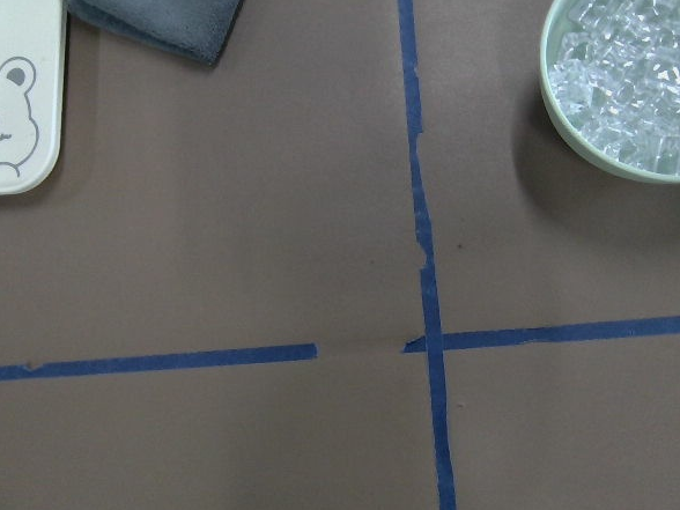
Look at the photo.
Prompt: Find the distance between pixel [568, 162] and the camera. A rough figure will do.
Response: 0.33 m

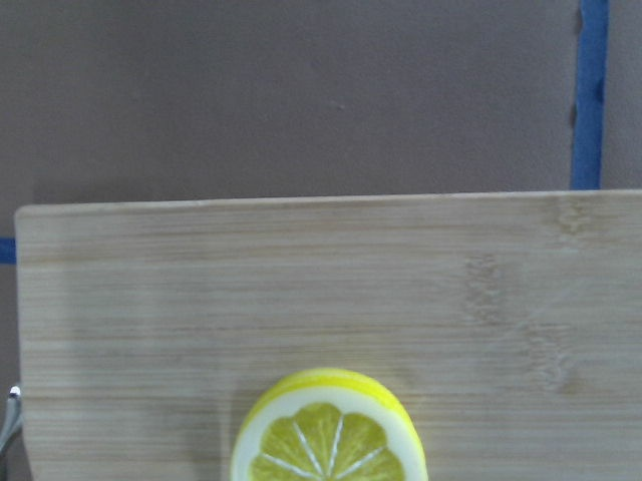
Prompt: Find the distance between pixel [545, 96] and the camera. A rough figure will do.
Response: 0.16 m

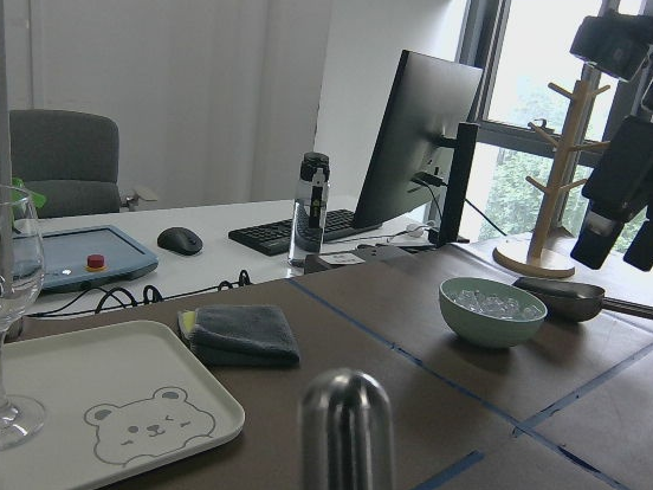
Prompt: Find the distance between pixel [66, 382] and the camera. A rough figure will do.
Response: 0.51 m

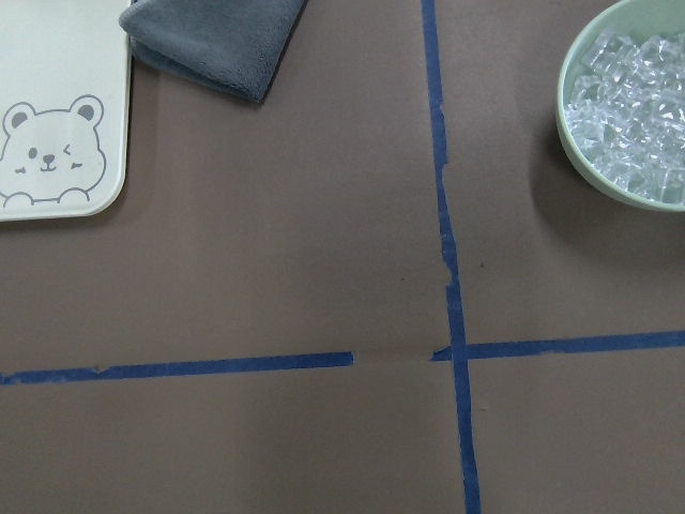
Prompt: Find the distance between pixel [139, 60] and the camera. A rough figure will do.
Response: 0.41 m

